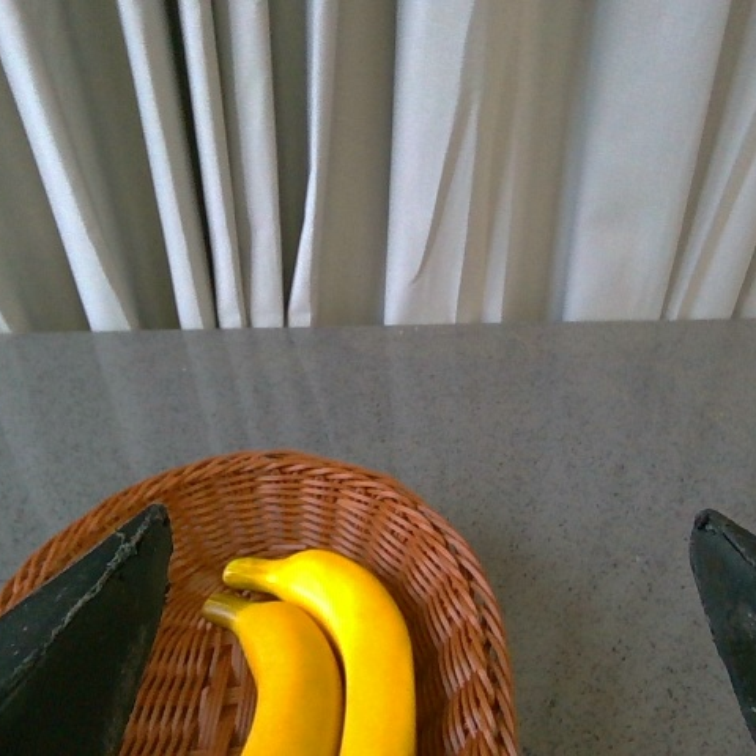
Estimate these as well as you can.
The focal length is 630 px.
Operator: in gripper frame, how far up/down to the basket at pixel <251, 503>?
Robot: Down: 18.0 cm.
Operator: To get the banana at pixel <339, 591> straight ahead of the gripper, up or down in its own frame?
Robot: Down.
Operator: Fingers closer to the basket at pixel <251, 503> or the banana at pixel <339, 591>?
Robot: The banana.
